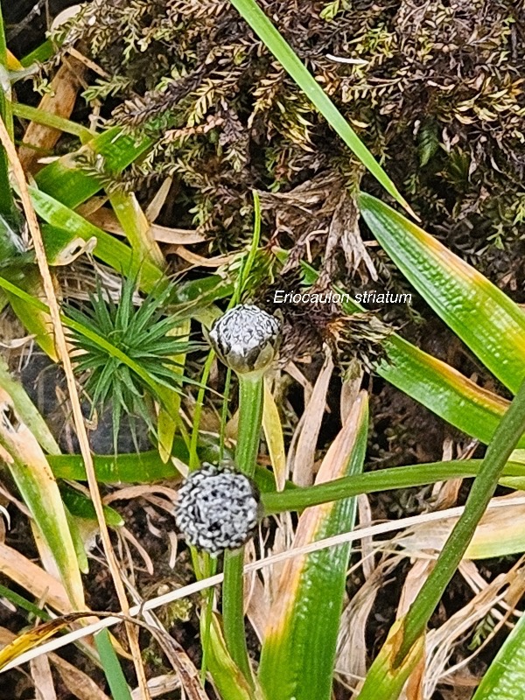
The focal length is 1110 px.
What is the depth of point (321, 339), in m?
0.082
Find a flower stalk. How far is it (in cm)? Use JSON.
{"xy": [249, 365], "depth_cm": 6.7}
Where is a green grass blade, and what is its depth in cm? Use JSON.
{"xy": [88, 233], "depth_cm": 8.3}
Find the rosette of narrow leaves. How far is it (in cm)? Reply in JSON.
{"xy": [134, 345], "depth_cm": 8.0}
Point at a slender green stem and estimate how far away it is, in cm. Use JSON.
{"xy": [238, 558], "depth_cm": 6.7}
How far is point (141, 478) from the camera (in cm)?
8.4
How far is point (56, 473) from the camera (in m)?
0.083
